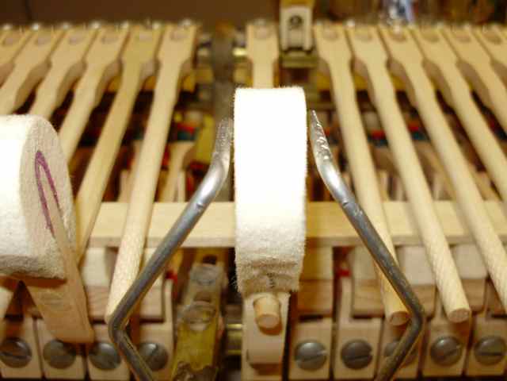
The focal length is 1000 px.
Would the white felt strip located at <269, 187> go between two walls 0.028 metres apart?
1: Yes
2: No

1

Looking at this photo, what's the depth of the wooden dowel located at <359, 152>?
1: 0.24 metres
2: 0.15 metres

1

The white felt strip located at <269, 187> is how far from the camera?
1: 0.51 metres
2: 0.25 metres
3: 0.35 metres
4: 0.17 metres

4

